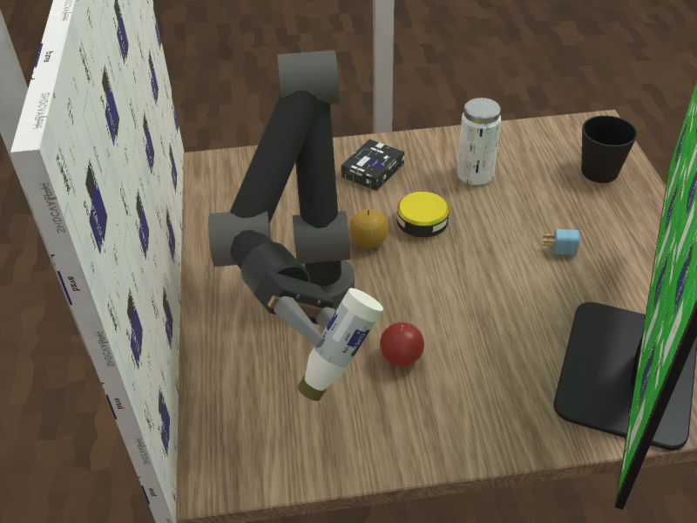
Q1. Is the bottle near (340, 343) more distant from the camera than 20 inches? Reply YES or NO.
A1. YES

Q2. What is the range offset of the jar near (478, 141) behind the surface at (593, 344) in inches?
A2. 8.0 inches

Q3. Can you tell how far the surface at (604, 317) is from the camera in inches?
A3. 45.8 inches

